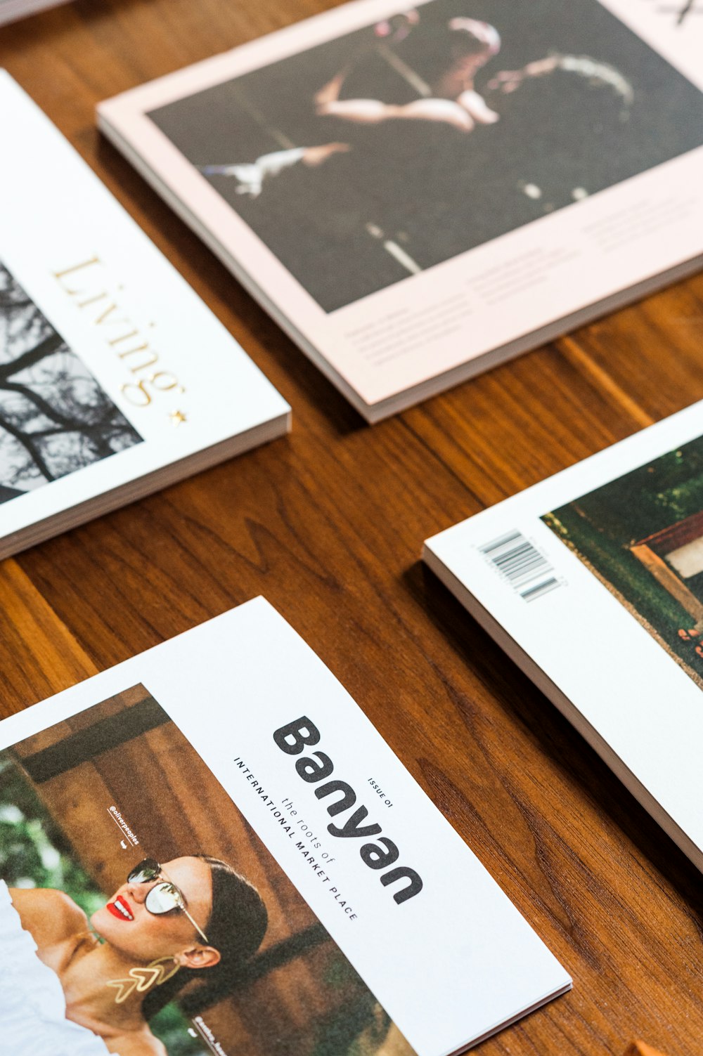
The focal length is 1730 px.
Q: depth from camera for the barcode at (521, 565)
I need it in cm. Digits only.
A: 69.9
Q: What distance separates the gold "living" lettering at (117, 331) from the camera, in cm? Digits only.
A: 75.5
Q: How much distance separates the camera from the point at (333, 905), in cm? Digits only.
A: 62.8
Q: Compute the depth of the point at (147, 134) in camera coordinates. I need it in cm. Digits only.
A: 83.0
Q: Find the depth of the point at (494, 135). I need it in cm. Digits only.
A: 82.5
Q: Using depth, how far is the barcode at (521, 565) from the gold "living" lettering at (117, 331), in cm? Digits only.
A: 20.6
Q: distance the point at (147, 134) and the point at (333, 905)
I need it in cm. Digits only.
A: 39.5
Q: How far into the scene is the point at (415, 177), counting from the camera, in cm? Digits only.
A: 81.2
